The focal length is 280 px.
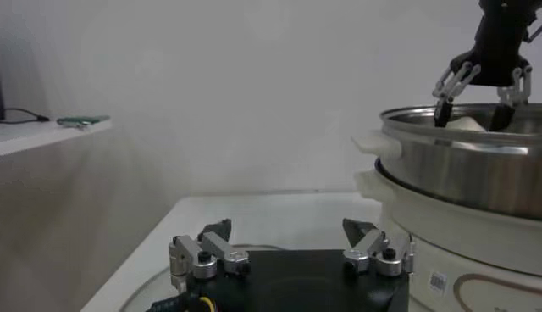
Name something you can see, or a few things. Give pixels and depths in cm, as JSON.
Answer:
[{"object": "steamer", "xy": [474, 160], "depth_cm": 24.2}]

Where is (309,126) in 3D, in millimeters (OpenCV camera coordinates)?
(85, -75, 658)

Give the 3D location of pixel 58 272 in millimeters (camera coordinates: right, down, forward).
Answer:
(-639, 338, 818)

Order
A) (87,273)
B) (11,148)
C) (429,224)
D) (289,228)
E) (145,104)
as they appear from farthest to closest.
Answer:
1. (87,273)
2. (145,104)
3. (289,228)
4. (11,148)
5. (429,224)

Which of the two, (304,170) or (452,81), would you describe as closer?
(452,81)

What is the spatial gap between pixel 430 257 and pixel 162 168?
621mm

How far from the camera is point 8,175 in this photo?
0.745 meters

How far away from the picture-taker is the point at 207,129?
0.676 m

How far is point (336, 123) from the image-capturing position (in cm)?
65.2

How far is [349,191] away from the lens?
0.688 metres

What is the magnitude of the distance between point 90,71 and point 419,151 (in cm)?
72.2

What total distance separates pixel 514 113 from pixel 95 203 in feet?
3.039

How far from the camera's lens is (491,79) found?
0.372 metres

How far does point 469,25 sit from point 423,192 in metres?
0.501

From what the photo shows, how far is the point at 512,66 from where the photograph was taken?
36.2 centimetres

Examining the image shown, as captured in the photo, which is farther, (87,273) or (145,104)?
(87,273)

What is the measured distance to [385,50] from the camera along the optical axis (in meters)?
0.601

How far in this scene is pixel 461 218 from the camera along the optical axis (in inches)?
10.10
